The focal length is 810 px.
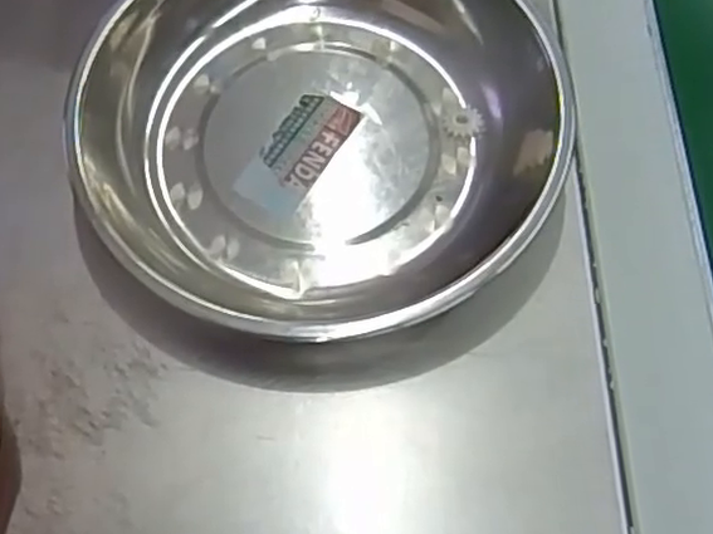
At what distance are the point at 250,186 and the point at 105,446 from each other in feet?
0.377

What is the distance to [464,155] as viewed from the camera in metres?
0.337

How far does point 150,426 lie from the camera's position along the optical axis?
0.290m

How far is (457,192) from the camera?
1.081 feet

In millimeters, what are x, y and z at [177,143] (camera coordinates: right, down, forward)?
(-77, -53, 336)

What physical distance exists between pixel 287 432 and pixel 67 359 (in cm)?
8.7

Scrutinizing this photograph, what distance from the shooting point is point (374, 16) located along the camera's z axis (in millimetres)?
349

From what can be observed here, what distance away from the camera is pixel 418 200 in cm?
32.6

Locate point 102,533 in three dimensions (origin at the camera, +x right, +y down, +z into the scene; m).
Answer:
(-0.087, 0.090, 0.275)

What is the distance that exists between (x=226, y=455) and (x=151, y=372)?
4.2cm

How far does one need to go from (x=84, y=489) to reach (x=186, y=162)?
13.5 centimetres

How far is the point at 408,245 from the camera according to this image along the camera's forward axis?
1.050ft

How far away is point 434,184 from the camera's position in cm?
32.8

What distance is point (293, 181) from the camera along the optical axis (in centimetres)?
32.8

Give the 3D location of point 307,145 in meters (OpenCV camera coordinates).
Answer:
(-0.022, -0.052, 0.336)

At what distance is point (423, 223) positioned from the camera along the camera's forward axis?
323 mm
